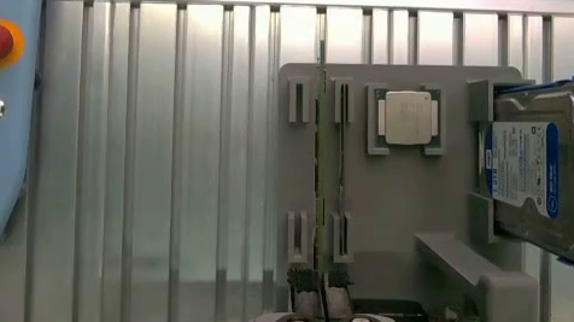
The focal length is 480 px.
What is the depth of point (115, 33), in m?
0.402
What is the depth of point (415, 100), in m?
0.388
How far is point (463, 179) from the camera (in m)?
0.401
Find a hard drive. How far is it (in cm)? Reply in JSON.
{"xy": [555, 170], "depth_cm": 28.7}
